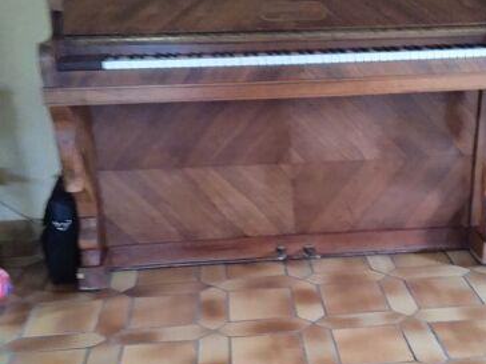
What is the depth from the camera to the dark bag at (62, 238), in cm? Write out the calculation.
Opposite edges: (59, 175), (62, 287)
Physical size across the line of sight ~ 36.6 cm
Size in pixels = sqrt((62 - 59)**2 + (287 - 175)**2) = 112 px
Focal length ~ 690 px
Depth = focal length * physical size / size in pixels = 690 * 36.6 / 112 = 225.5 cm
